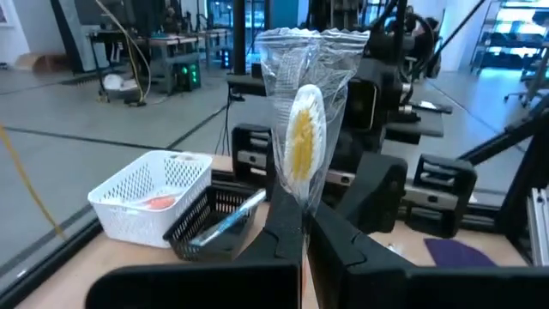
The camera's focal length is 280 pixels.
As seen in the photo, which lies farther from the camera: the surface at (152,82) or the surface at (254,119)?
the surface at (152,82)
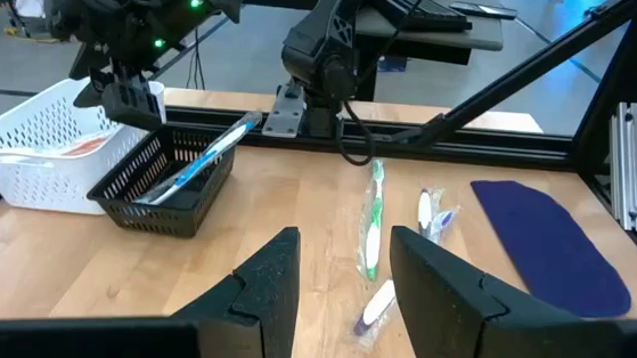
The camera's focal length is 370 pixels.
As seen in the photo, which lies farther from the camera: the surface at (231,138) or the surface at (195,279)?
the surface at (231,138)
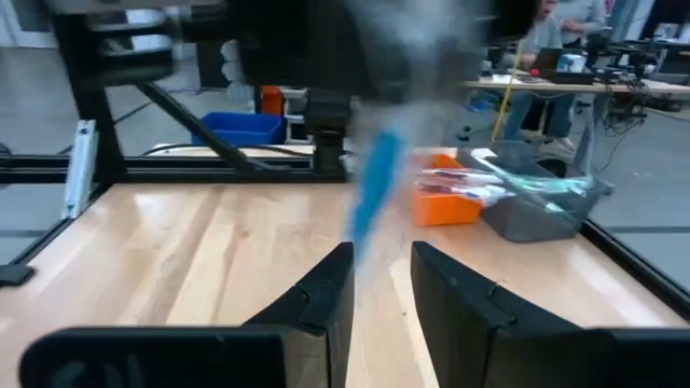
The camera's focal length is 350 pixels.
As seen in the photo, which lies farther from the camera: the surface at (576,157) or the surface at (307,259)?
the surface at (576,157)
